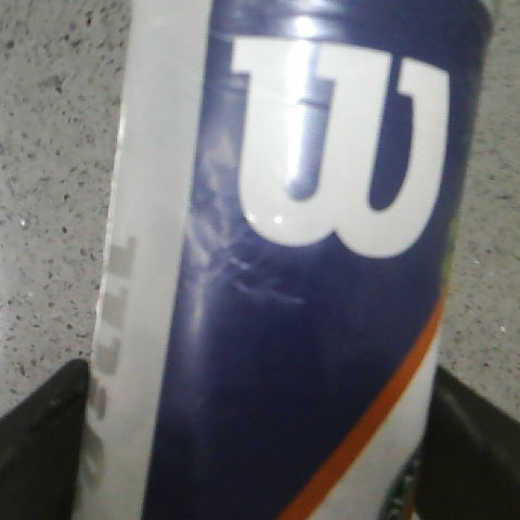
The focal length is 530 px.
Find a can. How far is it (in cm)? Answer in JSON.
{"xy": [296, 130], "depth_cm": 7.7}
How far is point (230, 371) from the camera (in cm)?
7.9
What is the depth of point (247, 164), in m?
0.08
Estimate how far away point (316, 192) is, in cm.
7.8
